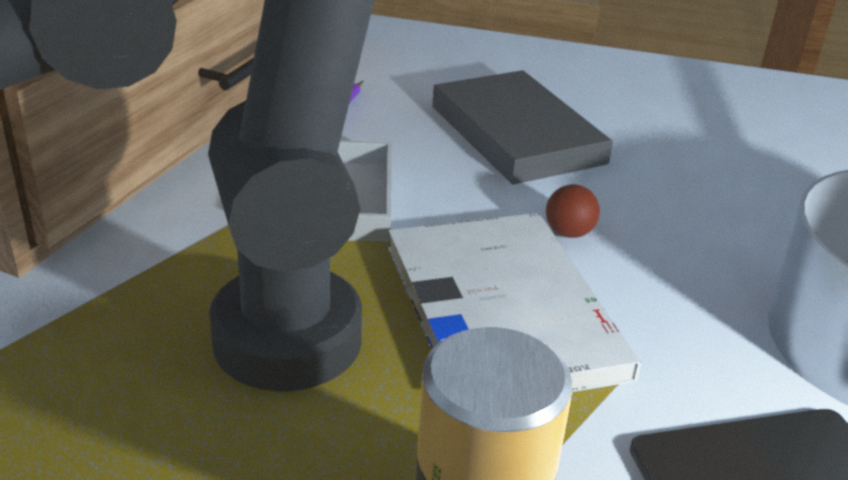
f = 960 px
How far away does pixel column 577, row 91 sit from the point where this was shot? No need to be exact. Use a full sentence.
Seen from the camera, pixel column 577, row 91 lies at a depth of 1.00 metres.

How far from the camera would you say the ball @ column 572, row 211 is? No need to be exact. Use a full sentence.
Looking through the camera, the ball @ column 572, row 211 is about 0.74 metres away.

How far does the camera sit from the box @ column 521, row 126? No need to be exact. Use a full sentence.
The distance from the camera to the box @ column 521, row 126 is 0.87 metres.

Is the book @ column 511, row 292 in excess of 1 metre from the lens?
Nope

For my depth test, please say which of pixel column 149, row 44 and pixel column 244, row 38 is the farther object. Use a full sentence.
Of the pair pixel column 149, row 44 and pixel column 244, row 38, the one farther out is pixel column 244, row 38.

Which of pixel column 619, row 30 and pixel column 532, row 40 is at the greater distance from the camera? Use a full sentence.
Ranking pixel column 619, row 30 and pixel column 532, row 40 by depth, the farther comes out as pixel column 619, row 30.

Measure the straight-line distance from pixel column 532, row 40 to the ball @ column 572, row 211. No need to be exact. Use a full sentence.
The direct distance between pixel column 532, row 40 and the ball @ column 572, row 211 works out to 0.41 metres.

